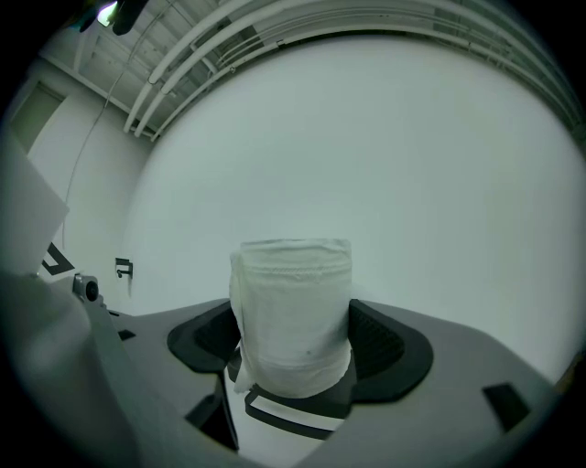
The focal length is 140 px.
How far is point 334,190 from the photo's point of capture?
19.3 centimetres

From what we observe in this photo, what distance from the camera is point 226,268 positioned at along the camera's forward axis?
0.234 meters

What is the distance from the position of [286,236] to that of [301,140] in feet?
0.620

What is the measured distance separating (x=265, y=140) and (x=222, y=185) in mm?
141

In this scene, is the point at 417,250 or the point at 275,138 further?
the point at 275,138

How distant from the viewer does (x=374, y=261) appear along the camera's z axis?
0.505ft

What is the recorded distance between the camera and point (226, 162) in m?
0.309

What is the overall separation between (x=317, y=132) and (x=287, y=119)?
0.325 feet

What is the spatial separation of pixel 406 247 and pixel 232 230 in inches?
10.88

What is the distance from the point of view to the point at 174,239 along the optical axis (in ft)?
1.088

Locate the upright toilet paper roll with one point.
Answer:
[291,306]

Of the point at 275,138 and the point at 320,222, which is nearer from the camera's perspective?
the point at 320,222

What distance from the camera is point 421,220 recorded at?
0.140 meters

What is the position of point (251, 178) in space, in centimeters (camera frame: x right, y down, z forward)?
(-8.5, -10.7, 25.9)

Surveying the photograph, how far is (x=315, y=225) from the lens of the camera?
7.57 inches

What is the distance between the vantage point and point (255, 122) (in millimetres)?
315

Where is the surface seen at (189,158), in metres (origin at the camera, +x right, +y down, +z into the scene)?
(-0.404, -0.284, 0.420)

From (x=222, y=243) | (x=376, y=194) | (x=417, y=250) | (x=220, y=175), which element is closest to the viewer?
(x=417, y=250)
